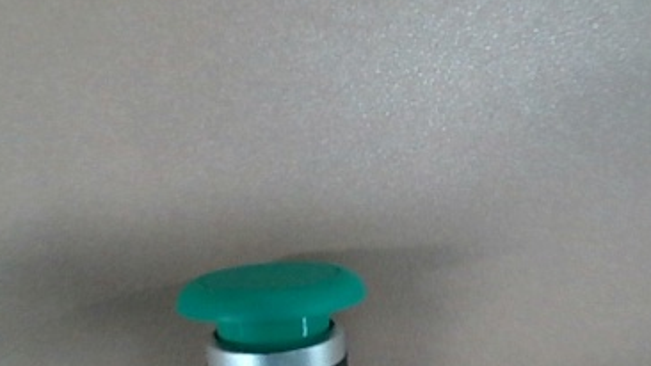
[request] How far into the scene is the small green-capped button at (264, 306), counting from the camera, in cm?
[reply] roughly 13.4 centimetres
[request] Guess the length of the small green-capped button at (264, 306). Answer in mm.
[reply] roughly 36 millimetres
